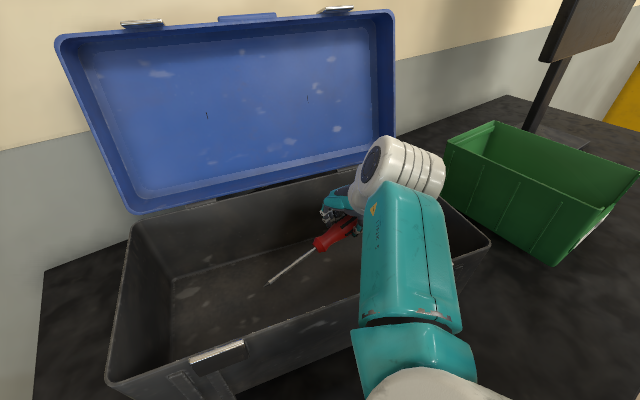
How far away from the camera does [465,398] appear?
0.11 metres

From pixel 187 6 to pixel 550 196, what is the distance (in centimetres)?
57.4

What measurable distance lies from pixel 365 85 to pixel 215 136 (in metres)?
0.25

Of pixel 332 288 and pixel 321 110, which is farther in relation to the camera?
pixel 321 110

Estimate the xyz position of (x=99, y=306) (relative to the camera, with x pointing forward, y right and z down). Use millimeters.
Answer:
(417, -318, 154)

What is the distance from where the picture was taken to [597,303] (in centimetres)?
40.4

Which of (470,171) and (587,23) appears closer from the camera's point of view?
(470,171)

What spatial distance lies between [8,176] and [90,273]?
175 mm

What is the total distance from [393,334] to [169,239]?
353 millimetres

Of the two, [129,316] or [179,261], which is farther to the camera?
[179,261]

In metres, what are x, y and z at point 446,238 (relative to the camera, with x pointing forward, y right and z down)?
(0.207, 0.091, 0.028)

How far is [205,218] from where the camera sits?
1.338 feet

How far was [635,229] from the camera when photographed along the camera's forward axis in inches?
20.13

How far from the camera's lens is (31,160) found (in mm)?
389

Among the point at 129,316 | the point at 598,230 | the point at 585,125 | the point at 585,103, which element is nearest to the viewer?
the point at 129,316

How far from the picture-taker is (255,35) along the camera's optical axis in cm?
39.1

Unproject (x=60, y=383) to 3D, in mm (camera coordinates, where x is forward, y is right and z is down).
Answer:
(340, -306, 216)

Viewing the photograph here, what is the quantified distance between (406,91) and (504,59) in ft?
1.44

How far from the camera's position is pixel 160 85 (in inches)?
14.79

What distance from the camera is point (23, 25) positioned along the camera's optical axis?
32.6 centimetres

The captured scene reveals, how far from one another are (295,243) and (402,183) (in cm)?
29.4

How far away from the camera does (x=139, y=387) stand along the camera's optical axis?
0.24 meters

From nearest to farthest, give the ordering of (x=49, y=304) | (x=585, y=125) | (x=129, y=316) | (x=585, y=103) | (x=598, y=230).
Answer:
1. (x=129, y=316)
2. (x=49, y=304)
3. (x=598, y=230)
4. (x=585, y=125)
5. (x=585, y=103)
